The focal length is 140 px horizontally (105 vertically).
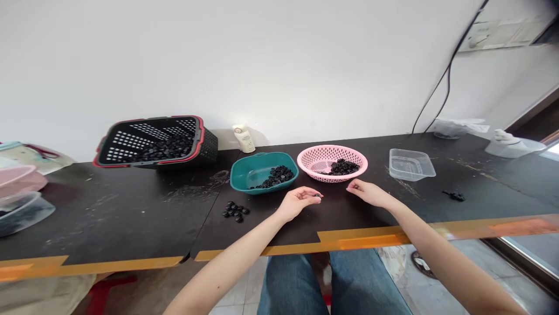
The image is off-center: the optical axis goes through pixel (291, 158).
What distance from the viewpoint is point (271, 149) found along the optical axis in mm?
775

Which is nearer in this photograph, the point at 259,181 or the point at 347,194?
the point at 347,194

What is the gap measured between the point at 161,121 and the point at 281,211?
2.154 feet

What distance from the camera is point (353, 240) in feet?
1.03

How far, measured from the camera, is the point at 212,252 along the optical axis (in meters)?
0.33

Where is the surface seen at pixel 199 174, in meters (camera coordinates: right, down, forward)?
(-0.396, 0.094, 0.594)

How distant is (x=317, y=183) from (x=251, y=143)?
407mm

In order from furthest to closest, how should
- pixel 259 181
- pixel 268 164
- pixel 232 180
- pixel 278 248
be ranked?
pixel 268 164, pixel 259 181, pixel 232 180, pixel 278 248

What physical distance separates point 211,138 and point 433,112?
1082mm

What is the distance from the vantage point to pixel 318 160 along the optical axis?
0.59m

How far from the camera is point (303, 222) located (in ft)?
1.22

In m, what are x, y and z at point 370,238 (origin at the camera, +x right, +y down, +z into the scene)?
(0.182, 0.246, 0.317)

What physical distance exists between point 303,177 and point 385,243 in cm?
34.7

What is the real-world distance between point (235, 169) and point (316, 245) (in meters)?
0.37

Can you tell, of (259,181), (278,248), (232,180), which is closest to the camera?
(278,248)

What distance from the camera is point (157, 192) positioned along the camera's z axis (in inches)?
20.46

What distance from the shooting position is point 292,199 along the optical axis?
0.34 metres

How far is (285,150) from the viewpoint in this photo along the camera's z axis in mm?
825

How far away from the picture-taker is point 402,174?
482mm

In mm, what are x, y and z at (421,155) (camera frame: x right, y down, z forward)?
(486, -10, 518)

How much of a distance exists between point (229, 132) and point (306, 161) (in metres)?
0.48

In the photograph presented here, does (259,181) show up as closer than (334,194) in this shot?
No

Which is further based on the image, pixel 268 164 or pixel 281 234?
pixel 268 164
